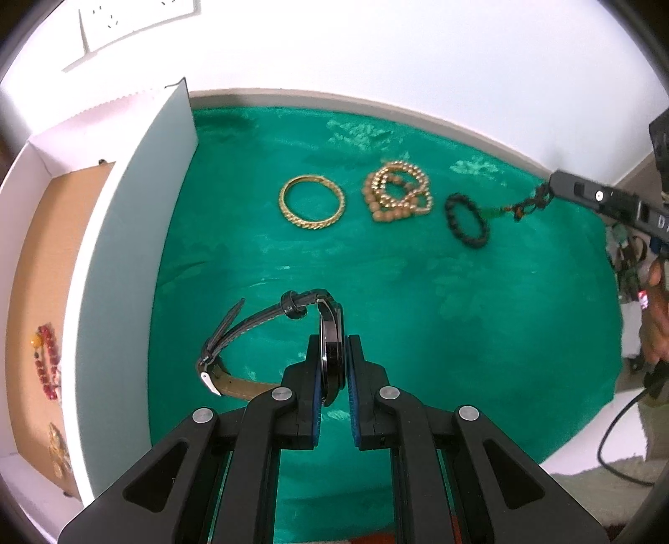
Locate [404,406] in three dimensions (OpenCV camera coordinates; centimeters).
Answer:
(2.3, 4.0, 7.2)

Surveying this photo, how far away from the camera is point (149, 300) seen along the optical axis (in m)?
0.19

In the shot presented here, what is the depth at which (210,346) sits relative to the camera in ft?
0.35

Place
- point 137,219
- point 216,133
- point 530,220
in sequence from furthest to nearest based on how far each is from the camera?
1. point 530,220
2. point 216,133
3. point 137,219

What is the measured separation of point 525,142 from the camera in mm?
299

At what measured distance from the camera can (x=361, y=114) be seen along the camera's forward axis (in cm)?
28.6

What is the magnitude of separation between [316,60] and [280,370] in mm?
330

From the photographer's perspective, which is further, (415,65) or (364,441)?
(415,65)

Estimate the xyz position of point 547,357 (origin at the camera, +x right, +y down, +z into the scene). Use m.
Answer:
(0.297, 0.111, 0.250)

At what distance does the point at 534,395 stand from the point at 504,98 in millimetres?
405

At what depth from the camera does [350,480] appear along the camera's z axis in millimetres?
173

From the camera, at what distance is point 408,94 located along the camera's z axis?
26.4 cm

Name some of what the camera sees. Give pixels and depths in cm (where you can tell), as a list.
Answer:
- dark knotted cord (525,205)
- green cloth (418,318): 23.5 cm
- white box (125,260): 14.5 cm
- wristwatch (330,339): 9.7 cm

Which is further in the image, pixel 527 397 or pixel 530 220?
pixel 530 220

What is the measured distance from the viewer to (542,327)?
264mm

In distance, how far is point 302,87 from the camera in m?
0.26

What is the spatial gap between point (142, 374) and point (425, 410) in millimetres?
215

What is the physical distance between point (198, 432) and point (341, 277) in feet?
0.62
